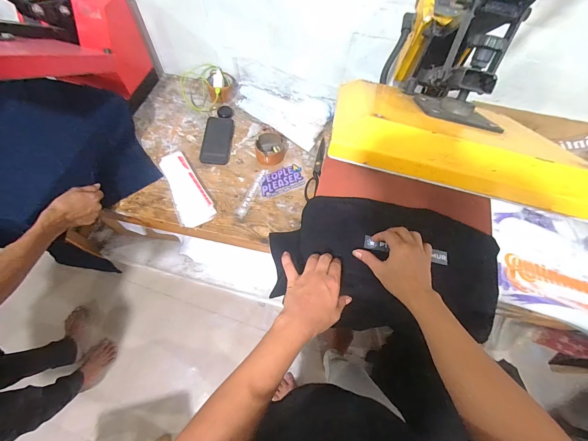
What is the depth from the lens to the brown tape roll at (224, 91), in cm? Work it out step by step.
Edges: (223, 72), (223, 103)
Real size across the view ~ 10.1 cm
Apparent size = 103 - 72 = 31 px
Focal length ~ 280 px
Depth = focal length * real size / apparent size = 280 * 10.1 / 31 = 91.2 cm
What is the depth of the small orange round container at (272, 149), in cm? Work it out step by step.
Edges: (270, 132), (270, 166)
Real size across the view ~ 9.9 cm
Apparent size = 166 - 132 = 34 px
Depth = focal length * real size / apparent size = 280 * 9.9 / 34 = 81.5 cm
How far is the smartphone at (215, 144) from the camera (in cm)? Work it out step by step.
Edges: (221, 117), (213, 164)
Real size across the view ~ 14.5 cm
Apparent size = sqrt((221 - 213)**2 + (164 - 117)**2) = 48 px
Depth = focal length * real size / apparent size = 280 * 14.5 / 48 = 84.6 cm
